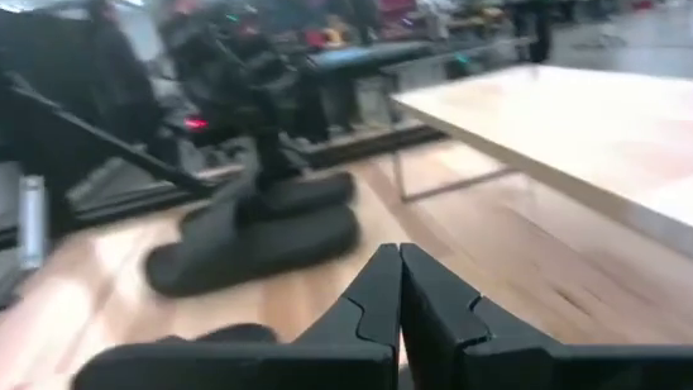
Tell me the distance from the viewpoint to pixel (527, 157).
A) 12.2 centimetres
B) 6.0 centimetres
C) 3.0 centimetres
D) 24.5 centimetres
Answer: D) 24.5 centimetres
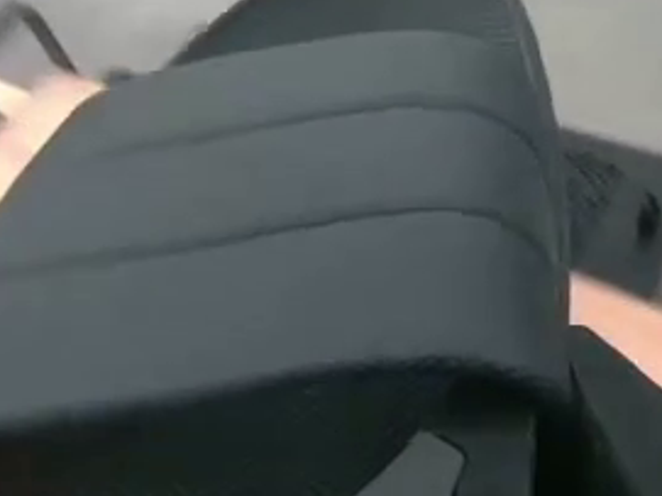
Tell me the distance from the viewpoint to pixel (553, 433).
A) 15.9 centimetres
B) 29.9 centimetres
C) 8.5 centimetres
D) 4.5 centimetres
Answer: C) 8.5 centimetres
